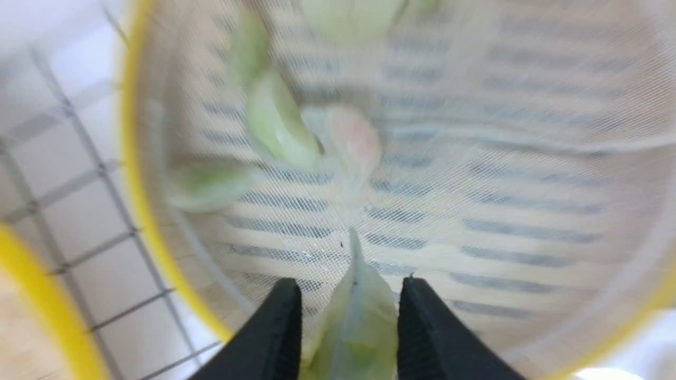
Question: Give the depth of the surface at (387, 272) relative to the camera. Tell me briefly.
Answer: The surface at (387, 272) lies at roughly 0.252 metres from the camera.

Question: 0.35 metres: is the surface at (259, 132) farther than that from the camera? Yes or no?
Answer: No

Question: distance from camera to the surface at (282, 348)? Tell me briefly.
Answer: The surface at (282, 348) has a depth from the camera of 0.087 metres.

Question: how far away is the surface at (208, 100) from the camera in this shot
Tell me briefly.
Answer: From the viewpoint of this photo, the surface at (208, 100) is 0.242 metres away.

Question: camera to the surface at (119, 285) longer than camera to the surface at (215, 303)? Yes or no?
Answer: Yes

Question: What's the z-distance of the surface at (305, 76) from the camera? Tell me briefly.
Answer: The range from the camera to the surface at (305, 76) is 0.245 metres.

